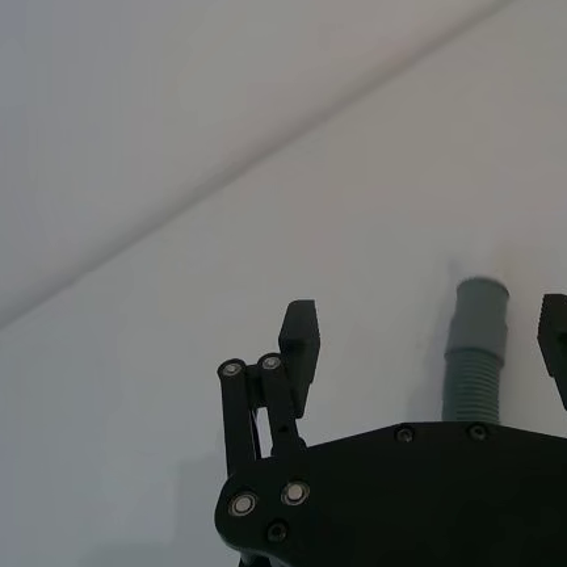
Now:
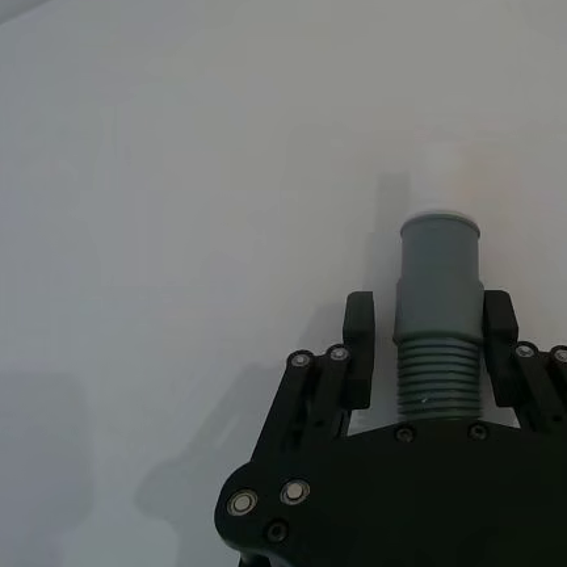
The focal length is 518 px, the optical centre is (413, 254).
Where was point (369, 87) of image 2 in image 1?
[430, 209]
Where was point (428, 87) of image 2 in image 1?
[470, 205]
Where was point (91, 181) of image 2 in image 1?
[256, 286]
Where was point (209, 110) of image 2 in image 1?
[327, 236]
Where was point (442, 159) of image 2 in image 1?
[479, 252]
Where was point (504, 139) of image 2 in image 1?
[523, 234]
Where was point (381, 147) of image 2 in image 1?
[437, 248]
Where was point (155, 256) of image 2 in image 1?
hidden
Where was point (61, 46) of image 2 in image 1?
[240, 206]
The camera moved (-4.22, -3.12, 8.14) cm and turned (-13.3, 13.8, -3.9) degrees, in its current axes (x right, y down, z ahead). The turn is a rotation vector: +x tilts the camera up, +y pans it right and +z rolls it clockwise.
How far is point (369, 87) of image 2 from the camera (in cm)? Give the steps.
Same point in image 1: (430, 209)
Lens distortion: small
Corrected for the turn = (430, 209) rotated by (13.3, -13.8, 3.9) degrees = (308, 77)
Disparity in x = 308 - 369 = -61 px
Pixels from centre = 308 - 413 = -105 px
Depth = (focal length · move right - pixels from centre · move ahead) / disparity = (518 · (-4.22) - (-105) · 8.14) / (-61) = (-2185.96 - (-854.7)) / (-61) = -1331.26 / (-61) = 21.8 cm
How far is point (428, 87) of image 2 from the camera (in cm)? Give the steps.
Same point in image 1: (470, 205)
Lens distortion: small
Corrected for the turn = (470, 205) rotated by (13.3, -13.8, 3.9) degrees = (352, 78)
Disparity in x = 352 - 428 = -76 px
Pixels from centre = 352 - 413 = -61 px
Depth = (focal length · move right - pixels from centre · move ahead) / disparity = (518 · (-4.22) - (-61) · 8.14) / (-76) = (-2185.96 - (-496.54)) / (-76) = -1689.42 / (-76) = 22.2 cm
